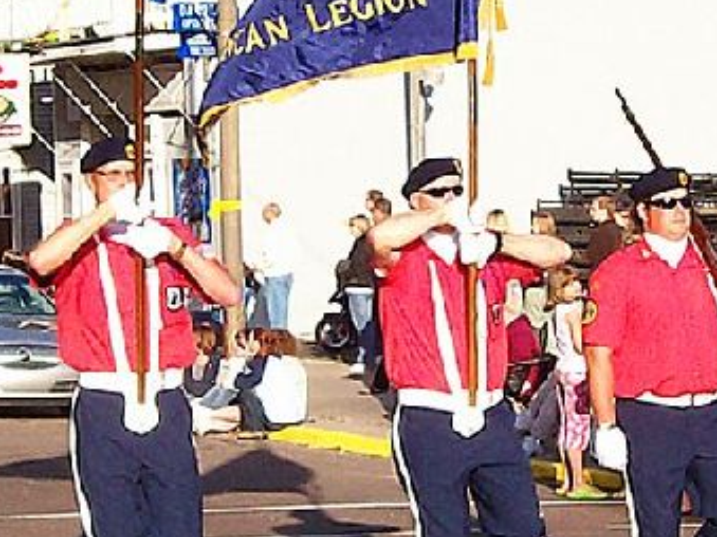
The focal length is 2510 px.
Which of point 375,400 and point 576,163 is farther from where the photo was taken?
point 576,163

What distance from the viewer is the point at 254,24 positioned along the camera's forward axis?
42.3 ft

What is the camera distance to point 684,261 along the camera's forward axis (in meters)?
9.81

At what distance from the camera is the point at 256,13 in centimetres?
1292

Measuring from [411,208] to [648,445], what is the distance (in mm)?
1275

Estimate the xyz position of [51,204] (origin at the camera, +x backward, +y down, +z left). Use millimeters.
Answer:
(-40497, -1043, 4968)

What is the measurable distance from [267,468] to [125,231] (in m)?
9.91

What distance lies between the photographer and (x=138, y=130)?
9105 mm

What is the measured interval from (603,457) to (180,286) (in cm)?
175

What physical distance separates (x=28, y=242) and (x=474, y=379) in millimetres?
33694

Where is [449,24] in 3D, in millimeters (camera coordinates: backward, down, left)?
(-11464, -1113, -414)

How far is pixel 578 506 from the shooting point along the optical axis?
16047 mm

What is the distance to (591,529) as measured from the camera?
14.6 m

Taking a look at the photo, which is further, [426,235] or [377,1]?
[377,1]

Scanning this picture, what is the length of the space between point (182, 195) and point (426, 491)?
26646 millimetres

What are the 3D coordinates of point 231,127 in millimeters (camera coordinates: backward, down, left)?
(-25036, -1405, 1266)

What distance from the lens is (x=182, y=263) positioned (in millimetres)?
8895

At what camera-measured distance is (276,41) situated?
12685mm

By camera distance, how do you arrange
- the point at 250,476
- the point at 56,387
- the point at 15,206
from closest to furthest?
the point at 250,476 → the point at 56,387 → the point at 15,206

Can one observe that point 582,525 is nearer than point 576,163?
Yes

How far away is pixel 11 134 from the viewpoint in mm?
38812

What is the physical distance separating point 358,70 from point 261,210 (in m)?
19.0

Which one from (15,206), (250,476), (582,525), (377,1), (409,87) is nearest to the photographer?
(377,1)
